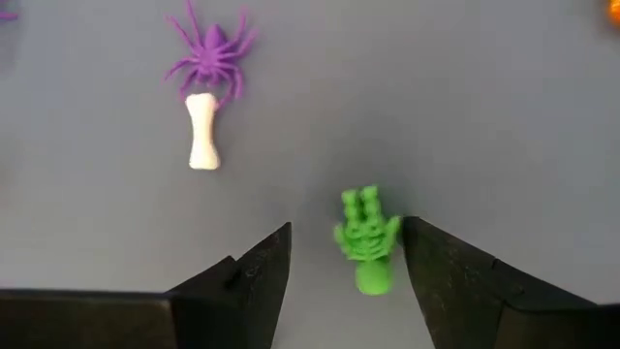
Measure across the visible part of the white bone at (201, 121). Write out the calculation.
Actual size ≈ 2.5 cm
Opposite edges: (200, 93), (204, 169)
Apparent size = √((204 − 200)² + (169 − 93)²) = 76 px
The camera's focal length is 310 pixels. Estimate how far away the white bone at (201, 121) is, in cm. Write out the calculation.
Depth = focal length × actual size / apparent size = 310 × 2.5 / 76 = 10.2 cm
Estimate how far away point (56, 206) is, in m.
0.12
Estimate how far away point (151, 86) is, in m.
0.11
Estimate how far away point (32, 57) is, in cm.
10.9
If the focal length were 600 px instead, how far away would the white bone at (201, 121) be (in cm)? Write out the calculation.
Depth = focal length × actual size / apparent size = 600 × 2.5 / 76 = 19.7 cm
